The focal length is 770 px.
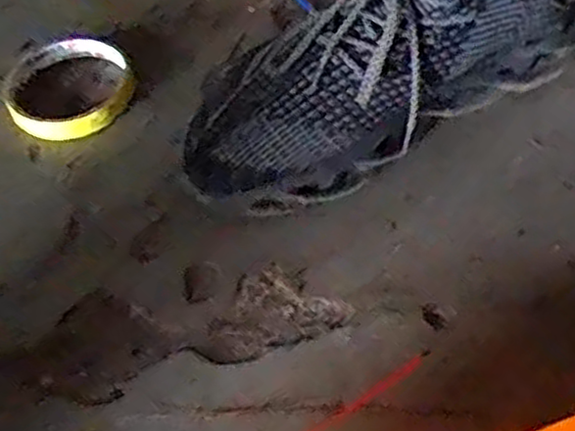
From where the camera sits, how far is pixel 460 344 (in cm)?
38.9

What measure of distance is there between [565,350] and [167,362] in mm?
200

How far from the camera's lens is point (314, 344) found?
1.294 ft

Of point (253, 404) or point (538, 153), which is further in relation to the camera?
point (538, 153)

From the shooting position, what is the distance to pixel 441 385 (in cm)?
37.6

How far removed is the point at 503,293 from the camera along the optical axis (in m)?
0.40

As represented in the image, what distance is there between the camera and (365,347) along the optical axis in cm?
39.1

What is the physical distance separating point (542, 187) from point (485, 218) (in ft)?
0.15

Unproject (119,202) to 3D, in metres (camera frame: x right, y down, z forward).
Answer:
(-0.100, -0.008, 0.464)

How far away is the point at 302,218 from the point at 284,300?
0.05 m

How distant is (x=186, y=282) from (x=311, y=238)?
74mm

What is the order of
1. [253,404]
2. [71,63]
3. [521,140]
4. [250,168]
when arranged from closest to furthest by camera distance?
[253,404], [250,168], [521,140], [71,63]

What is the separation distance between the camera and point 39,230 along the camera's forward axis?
454 millimetres

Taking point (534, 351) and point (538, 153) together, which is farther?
point (538, 153)

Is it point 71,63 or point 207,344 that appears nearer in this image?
point 207,344

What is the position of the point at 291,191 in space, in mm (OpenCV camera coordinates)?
(2, -14, 437)

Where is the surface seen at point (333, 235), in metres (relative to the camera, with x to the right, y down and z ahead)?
(0.026, 0.011, 0.434)

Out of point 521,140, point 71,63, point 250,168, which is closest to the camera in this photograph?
point 250,168

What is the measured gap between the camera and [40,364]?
1.315ft

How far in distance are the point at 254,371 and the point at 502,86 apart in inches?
9.37

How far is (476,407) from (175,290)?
0.17m

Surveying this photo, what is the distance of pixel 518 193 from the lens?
17.63 inches

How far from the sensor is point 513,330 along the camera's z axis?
389 millimetres
